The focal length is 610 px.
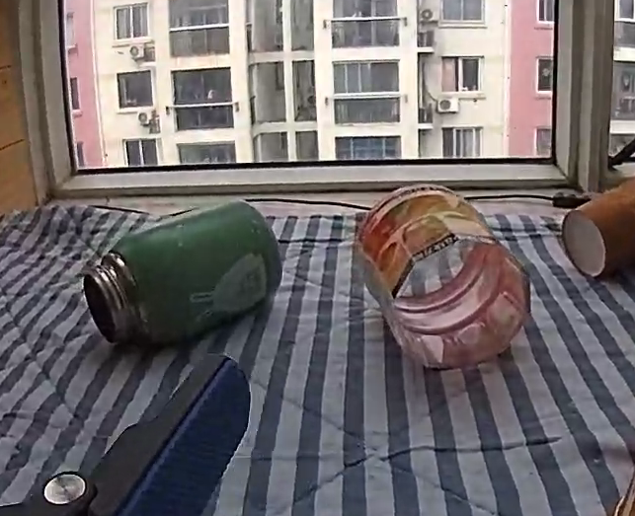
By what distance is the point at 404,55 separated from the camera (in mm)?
704

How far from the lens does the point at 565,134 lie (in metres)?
0.670

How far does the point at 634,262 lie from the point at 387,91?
15.93 inches

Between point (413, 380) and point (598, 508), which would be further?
point (413, 380)

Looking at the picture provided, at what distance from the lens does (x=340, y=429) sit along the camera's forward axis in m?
0.301

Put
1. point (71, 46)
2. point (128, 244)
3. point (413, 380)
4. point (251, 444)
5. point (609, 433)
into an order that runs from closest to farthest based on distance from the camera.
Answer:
point (609, 433) < point (251, 444) < point (413, 380) < point (128, 244) < point (71, 46)

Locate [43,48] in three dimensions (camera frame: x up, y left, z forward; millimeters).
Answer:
(255, 376, 715)

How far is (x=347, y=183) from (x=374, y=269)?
1.191 ft

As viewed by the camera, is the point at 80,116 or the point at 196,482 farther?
the point at 80,116

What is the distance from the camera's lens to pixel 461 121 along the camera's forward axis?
2.386 feet

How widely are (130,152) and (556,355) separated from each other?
0.645 metres

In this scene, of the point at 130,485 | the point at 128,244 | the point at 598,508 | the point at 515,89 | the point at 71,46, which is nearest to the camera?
the point at 130,485

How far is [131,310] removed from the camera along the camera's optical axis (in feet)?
1.189

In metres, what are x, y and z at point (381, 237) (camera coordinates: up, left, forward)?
(0.012, -0.038, 0.362)

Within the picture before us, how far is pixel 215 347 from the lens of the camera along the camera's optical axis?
0.388 meters

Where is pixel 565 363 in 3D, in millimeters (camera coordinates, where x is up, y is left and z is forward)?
(-64, -140, 328)

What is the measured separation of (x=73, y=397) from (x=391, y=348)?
0.642 feet

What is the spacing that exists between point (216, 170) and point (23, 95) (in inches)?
11.20

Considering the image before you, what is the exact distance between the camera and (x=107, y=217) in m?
0.602

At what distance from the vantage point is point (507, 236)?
20.50 inches

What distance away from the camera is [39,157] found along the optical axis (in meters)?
0.750

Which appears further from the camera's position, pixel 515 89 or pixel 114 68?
pixel 114 68

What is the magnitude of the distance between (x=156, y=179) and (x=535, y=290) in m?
0.522
